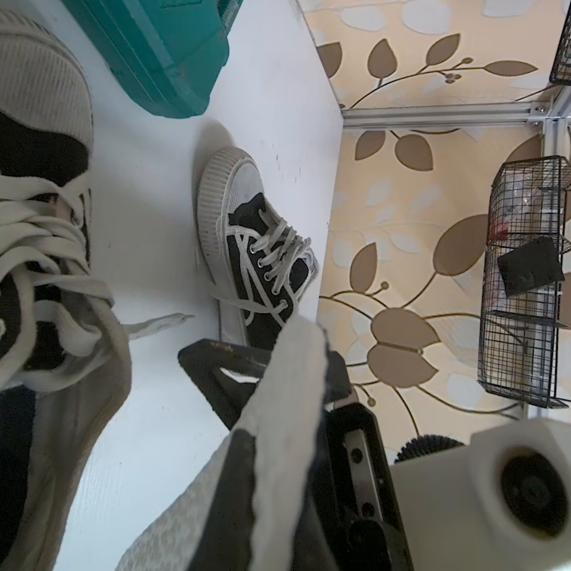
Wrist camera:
How deep is the shoe near <261, 262> relative to the fingertips, in the gripper's pointing direction?
Options: 153.1 cm | 45.1 cm | 83.1 cm | 24.5 cm
24.5 cm
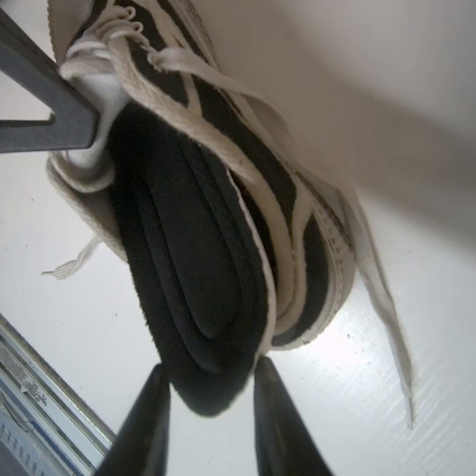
How deep is the shoe near <269, 296> relative to the fingertips, in the gripper's pointing direction? I need it in centimetres.
0.9 cm.
